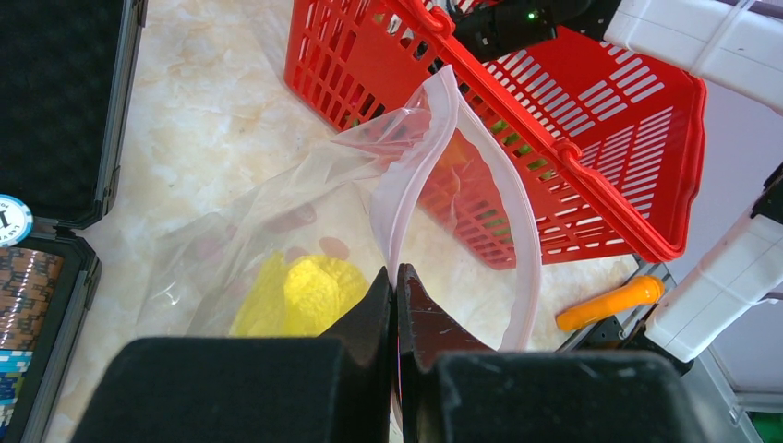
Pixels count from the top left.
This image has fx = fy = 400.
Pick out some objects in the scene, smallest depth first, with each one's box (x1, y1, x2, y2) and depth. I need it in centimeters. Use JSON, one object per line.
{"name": "blue poker chip", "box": [0, 194, 33, 247], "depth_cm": 28.9}
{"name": "red plastic basket", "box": [284, 0, 706, 269], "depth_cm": 59.5}

